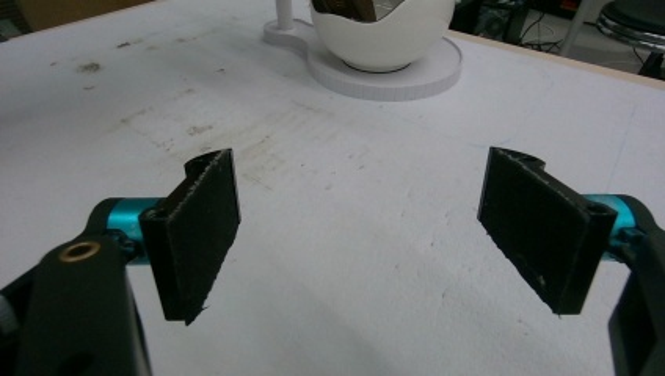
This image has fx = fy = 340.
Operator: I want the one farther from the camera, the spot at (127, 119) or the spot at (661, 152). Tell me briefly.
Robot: I'd go with the spot at (127, 119).
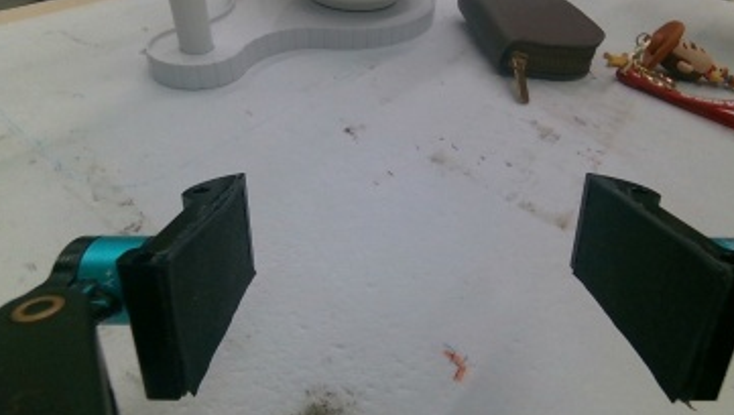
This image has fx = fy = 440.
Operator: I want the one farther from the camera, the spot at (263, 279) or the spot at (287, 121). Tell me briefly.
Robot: I'd go with the spot at (287, 121).
